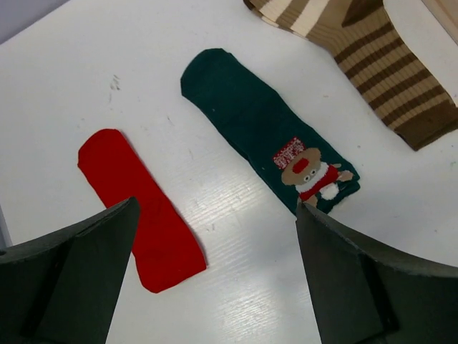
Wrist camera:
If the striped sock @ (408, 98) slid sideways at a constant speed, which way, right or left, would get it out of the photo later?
left
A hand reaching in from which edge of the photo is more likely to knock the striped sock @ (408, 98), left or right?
right
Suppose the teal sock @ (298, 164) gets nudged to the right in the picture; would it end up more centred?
no
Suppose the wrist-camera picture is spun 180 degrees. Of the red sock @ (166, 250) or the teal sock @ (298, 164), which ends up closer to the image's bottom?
the teal sock
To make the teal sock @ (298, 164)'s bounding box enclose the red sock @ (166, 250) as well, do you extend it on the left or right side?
left
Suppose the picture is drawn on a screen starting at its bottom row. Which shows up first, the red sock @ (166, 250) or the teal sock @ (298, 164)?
the red sock
